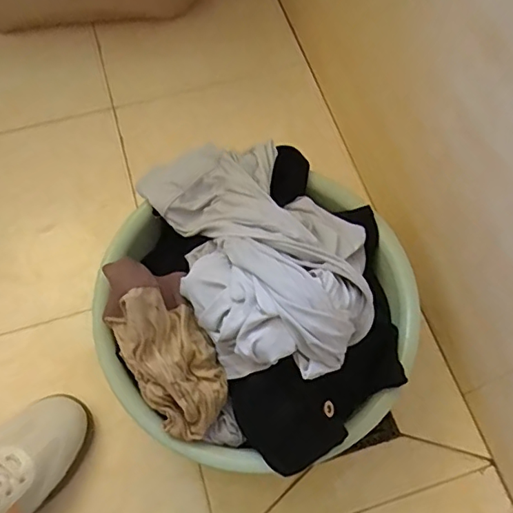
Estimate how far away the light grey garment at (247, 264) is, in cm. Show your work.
Edges: (214, 146), (313, 379)
Real size ≈ 23.6 cm
Size in the image = √((313 - 214)² + (379 - 146)²) = 253 px
Focal length ≈ 510 px
Distance = focal length × real size / size in the image = 510 × 23.6 / 253 = 47.6 cm
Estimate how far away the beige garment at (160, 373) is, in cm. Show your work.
Edges: (129, 290), (205, 435)
Real size ≈ 14.0 cm
Size in the image = √((205 - 129)² + (435 - 290)²) = 164 px
Distance = focal length × real size / size in the image = 510 × 14.0 / 164 = 43.5 cm
